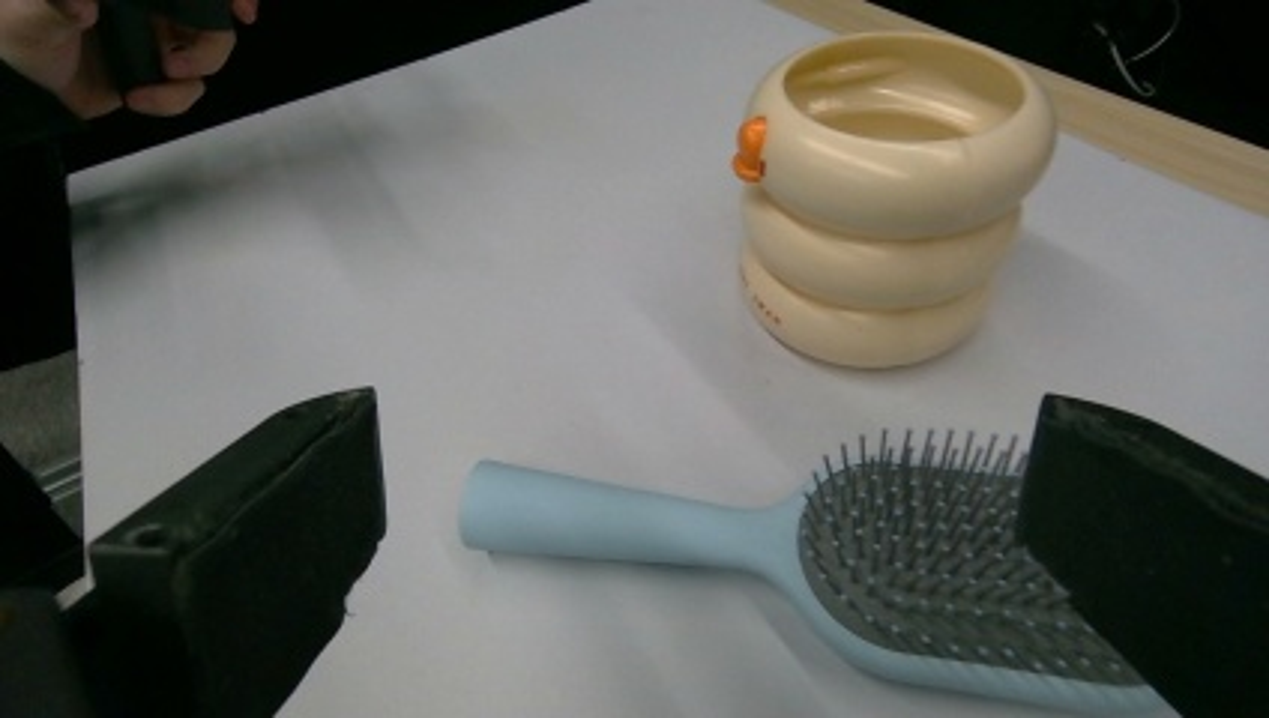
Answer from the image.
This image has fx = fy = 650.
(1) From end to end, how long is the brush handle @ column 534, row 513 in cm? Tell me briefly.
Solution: Estimated 9.9cm.
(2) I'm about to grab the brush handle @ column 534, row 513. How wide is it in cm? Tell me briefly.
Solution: 2.3cm or so.
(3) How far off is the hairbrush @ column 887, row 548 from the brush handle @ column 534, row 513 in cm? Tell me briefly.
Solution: It's about 11.1cm.
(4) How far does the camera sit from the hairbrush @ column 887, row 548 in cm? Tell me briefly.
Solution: Close to 18.9cm.
